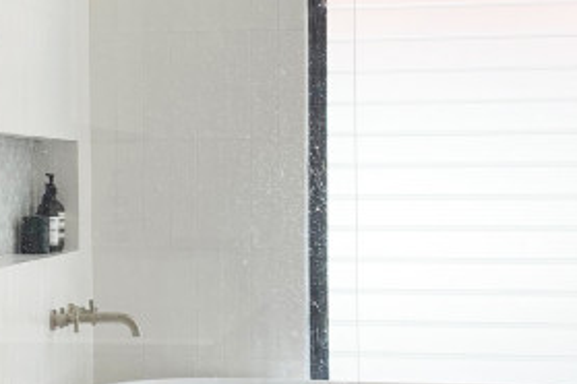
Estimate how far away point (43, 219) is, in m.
2.561
